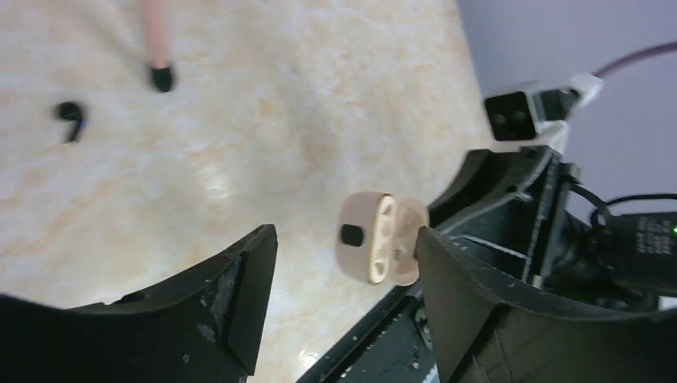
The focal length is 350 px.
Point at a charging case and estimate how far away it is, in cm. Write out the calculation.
Position in the image: (382, 221)
Edges: (371, 283), (388, 194)
Span in pixels = √((388 − 371)² + (283 − 194)²) = 91 px
Actual span ≈ 5.2 cm
Depth = focal length × actual span ÷ span in pixels = 350 × 5.2 ÷ 91 = 20.0 cm
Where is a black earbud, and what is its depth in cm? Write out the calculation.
Position in the image: (69, 112)
Edges: (65, 102), (78, 136)
Span in pixels = √((78 − 65)² + (136 − 102)²) = 36 px
Actual span ≈ 2.5 cm
Depth = focal length × actual span ÷ span in pixels = 350 × 2.5 ÷ 36 = 24.3 cm
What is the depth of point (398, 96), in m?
0.488
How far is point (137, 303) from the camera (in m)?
0.068
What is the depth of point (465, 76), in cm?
60.0
